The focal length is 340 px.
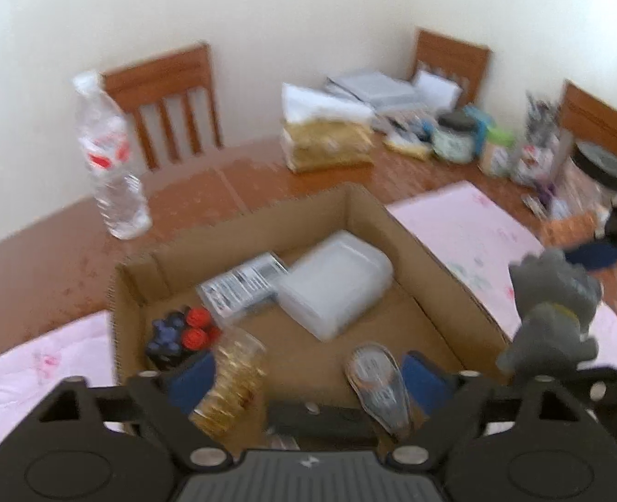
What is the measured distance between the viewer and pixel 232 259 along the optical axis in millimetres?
334

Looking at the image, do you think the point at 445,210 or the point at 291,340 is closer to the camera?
the point at 291,340

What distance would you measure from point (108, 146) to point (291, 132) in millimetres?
265

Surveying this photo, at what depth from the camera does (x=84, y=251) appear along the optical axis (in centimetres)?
40.2

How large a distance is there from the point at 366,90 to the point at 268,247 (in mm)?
1015

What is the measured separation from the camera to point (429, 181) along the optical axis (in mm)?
491

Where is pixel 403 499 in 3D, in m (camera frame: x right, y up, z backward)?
(0.016, -0.041, -0.045)

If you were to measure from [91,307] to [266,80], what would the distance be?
3.618 ft

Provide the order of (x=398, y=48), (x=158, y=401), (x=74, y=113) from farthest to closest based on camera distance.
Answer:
1. (x=398, y=48)
2. (x=74, y=113)
3. (x=158, y=401)

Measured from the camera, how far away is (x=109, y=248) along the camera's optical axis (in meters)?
0.404

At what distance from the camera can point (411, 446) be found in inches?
2.37

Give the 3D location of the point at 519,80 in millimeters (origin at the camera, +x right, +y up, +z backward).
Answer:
(741, 619, -940)

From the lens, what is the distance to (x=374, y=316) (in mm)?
291

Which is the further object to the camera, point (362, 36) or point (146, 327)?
point (362, 36)

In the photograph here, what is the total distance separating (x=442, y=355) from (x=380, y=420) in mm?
80

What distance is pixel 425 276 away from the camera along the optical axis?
27.4cm

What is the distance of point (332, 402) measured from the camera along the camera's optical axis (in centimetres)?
23.6
